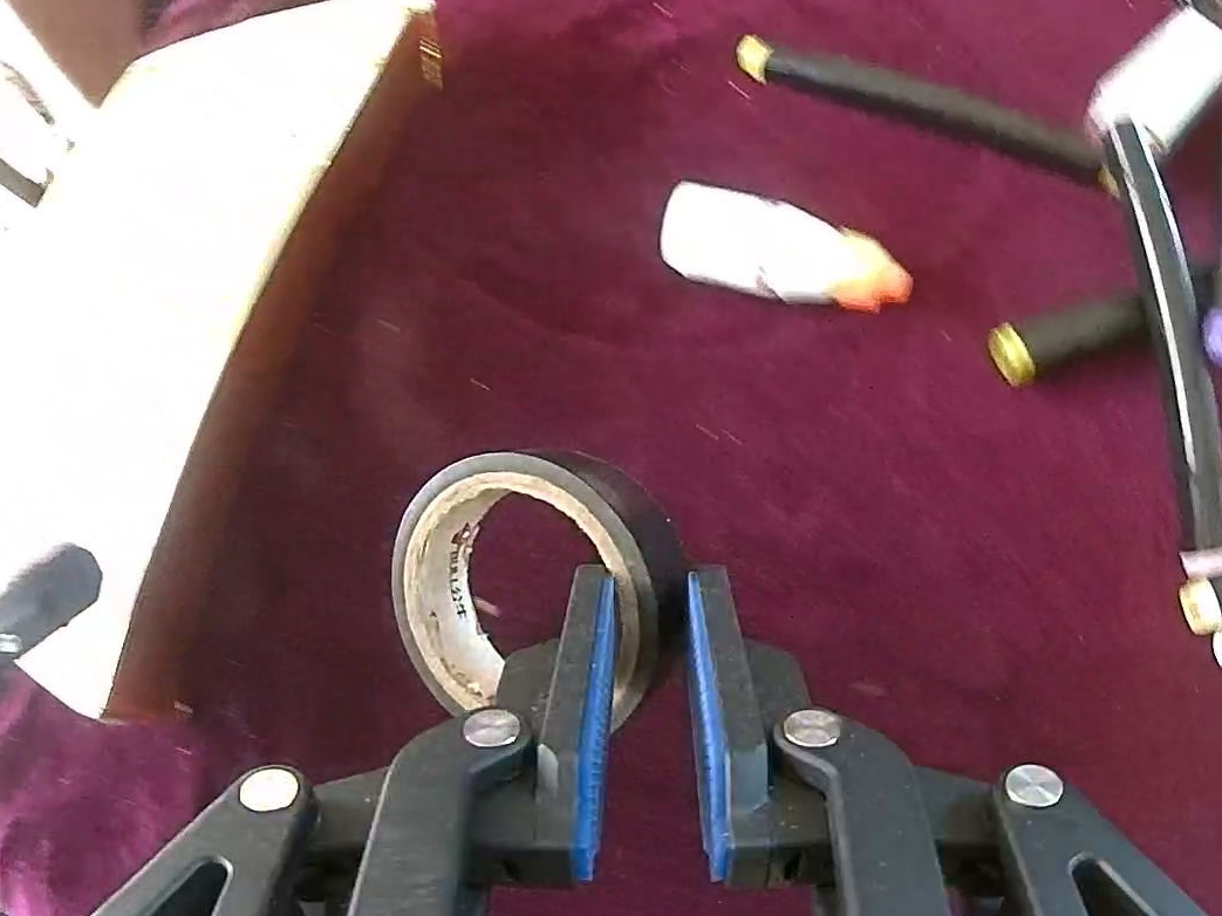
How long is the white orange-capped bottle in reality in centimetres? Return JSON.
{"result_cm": 7.7}
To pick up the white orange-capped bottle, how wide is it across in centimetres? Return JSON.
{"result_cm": 2.9}
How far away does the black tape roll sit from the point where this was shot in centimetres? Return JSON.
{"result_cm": 20.1}
